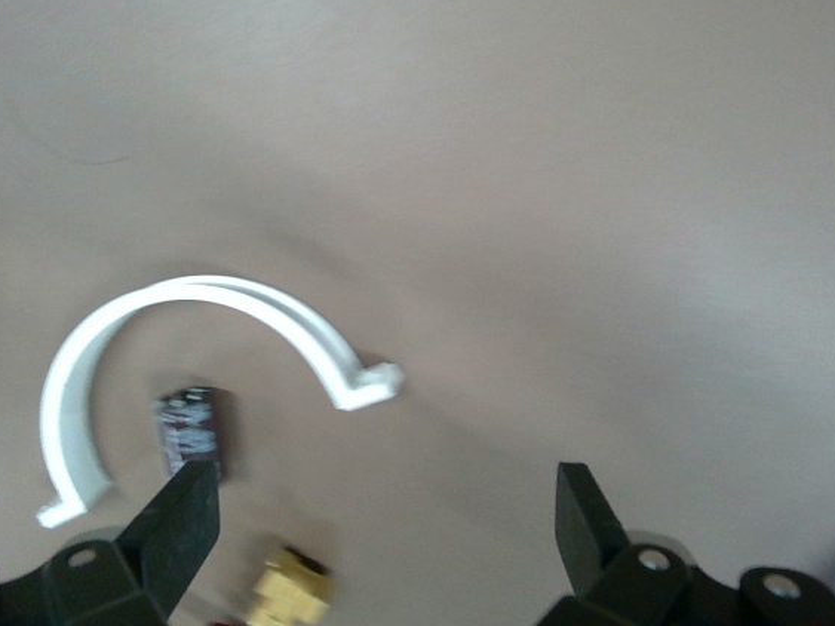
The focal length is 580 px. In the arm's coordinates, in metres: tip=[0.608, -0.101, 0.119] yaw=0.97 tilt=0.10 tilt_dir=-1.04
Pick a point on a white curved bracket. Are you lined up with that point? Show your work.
White curved bracket: at (353, 387)
Where the gripper would land: (413, 355)
Gap right in the picture ≈ -0.027 m
Gap up in the picture ≈ -0.009 m
Picture right, in the arm's axes = (cos(yaw), sin(yaw)) = (cos(0.97), sin(0.97)) = (0.565, 0.825)
Picture up, in the arm's axes = (-sin(yaw), cos(yaw)) = (-0.825, 0.565)
Move = gap right * picture right + gap up * picture up = -0.027 * (0.565, 0.825) + (-0.009) * (-0.825, 0.565) = (-0.008, -0.027) m
Target = tip + move = (0.608, -0.101) + (-0.008, -0.027) = (0.600, -0.128) m
Length of the move = sqrt((-0.008)^2 + (-0.027)^2) = 0.028 m
Lined up (within 0.02 m)? 0.028 >= 0.02, so no
